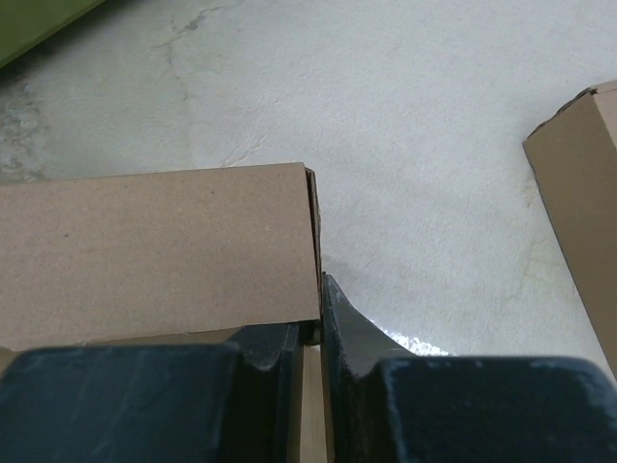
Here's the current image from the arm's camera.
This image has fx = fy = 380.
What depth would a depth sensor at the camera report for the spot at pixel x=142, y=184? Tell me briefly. Roughly 10.7 cm from the viewpoint.
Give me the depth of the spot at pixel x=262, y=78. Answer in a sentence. The depth is 22.7 cm.
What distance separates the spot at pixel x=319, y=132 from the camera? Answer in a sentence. The depth is 21.9 cm.
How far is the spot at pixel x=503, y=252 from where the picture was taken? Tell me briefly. Approximately 20.5 cm.
